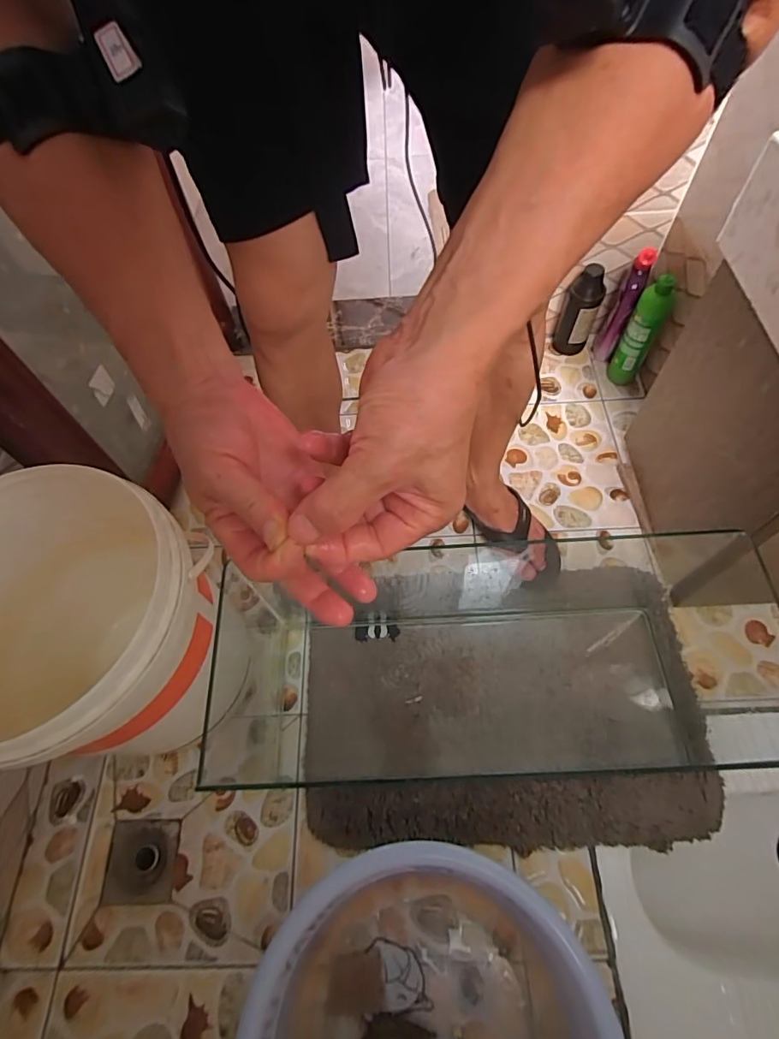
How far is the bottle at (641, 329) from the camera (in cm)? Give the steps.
Edges: (671, 274), (612, 383)
Physical size ≈ 24.3 cm
Size in pixels = √((671 - 612)² + (383 - 274)²) = 124 px
Focal length ≈ 500 px
Depth = focal length · physical size / size in pixels = 500 · 24.3 / 124 = 98.0 cm
